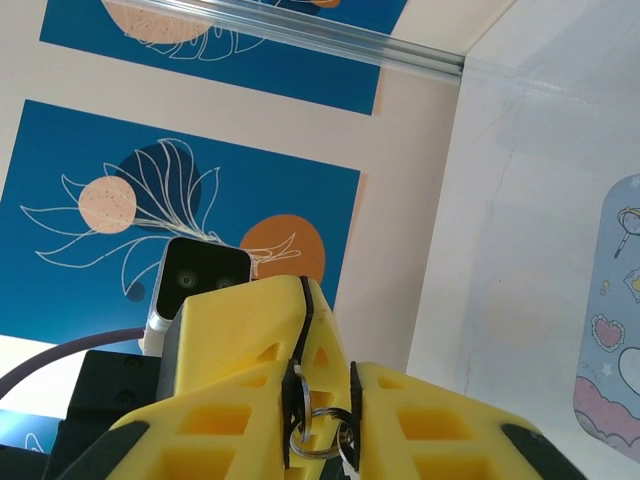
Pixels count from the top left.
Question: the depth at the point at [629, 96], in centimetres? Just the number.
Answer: 30

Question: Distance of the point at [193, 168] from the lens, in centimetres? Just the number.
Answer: 71

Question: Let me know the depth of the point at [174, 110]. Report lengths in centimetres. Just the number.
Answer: 71

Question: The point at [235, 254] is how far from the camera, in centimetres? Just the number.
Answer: 19

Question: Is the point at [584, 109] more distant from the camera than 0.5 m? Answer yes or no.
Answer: No.

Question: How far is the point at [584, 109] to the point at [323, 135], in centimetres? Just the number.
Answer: 45

